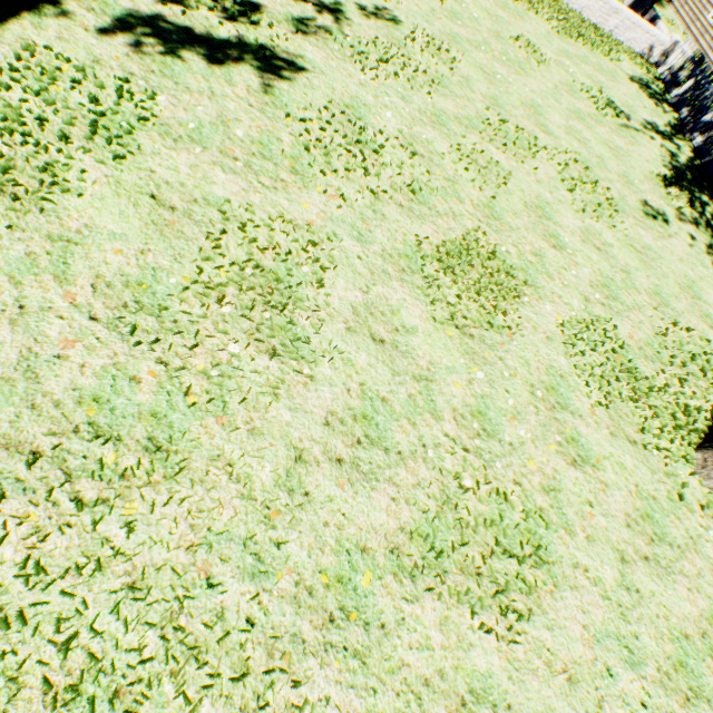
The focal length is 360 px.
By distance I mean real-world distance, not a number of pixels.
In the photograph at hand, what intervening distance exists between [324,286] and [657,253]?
809 cm

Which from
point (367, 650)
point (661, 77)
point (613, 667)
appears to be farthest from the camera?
point (661, 77)

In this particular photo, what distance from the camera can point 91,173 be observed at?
12.8 ft

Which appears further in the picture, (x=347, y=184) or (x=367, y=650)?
(x=347, y=184)

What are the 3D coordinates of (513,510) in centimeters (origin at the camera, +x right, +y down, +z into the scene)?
(174, 171, 395)

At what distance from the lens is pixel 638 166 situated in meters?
9.82

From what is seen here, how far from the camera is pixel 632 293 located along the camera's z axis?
22.4 feet

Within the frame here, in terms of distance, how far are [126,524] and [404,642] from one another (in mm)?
2483

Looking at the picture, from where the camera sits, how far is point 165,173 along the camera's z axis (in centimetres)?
425

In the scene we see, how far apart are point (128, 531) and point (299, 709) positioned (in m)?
1.80

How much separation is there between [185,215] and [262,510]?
3.33 meters

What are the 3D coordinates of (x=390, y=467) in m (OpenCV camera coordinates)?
(0.35, 1.14, 3.67)

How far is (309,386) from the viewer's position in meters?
3.74

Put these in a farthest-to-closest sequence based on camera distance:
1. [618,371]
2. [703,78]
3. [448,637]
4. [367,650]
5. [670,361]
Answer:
[703,78], [670,361], [618,371], [448,637], [367,650]

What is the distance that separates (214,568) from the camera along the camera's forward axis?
9.23 ft

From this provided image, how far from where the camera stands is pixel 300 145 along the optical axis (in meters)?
5.30

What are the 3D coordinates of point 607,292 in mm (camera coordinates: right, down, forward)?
(4605, -1174, 6535)

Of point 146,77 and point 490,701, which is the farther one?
point 146,77

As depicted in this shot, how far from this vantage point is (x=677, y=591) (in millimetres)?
4270

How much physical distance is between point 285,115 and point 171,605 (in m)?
6.14

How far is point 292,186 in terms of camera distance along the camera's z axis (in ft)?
16.0

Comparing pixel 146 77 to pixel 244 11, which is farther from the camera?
pixel 244 11

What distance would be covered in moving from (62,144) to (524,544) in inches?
262
